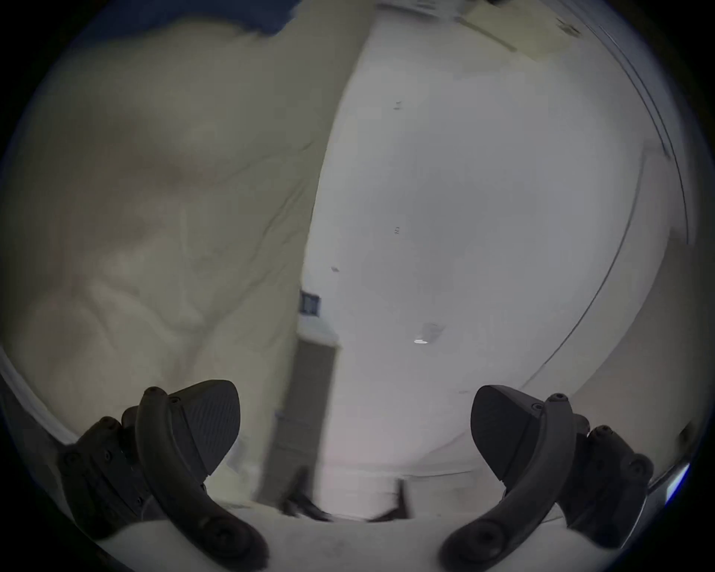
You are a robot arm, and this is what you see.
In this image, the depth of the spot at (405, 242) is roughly 115.6 centimeters.
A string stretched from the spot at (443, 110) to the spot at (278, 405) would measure 177.1 centimeters.
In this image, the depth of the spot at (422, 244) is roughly 115.5 centimeters.
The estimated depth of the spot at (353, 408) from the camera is 218.7 centimeters.
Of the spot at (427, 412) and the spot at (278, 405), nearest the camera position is the spot at (278, 405).
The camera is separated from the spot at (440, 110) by 75.6 centimeters.
